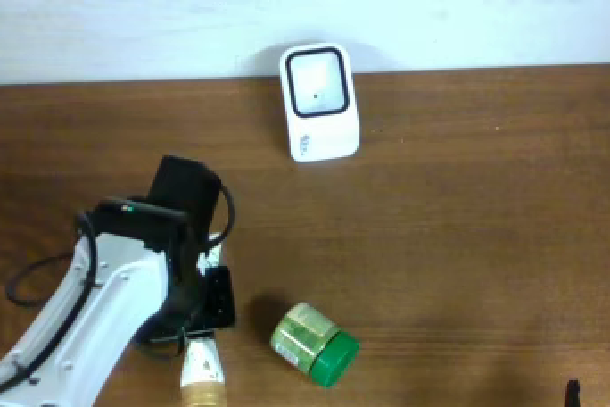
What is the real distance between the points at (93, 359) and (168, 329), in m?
0.262
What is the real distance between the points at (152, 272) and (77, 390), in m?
0.123
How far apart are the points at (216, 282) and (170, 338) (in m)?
0.070
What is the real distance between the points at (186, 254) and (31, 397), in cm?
19.7
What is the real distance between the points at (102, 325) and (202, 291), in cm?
22.8
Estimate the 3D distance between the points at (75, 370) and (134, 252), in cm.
11.7
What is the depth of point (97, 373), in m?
0.530
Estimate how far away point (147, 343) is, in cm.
78.6
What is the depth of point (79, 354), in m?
0.506
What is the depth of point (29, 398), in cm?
47.3
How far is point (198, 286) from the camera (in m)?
0.737
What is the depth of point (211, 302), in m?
0.788
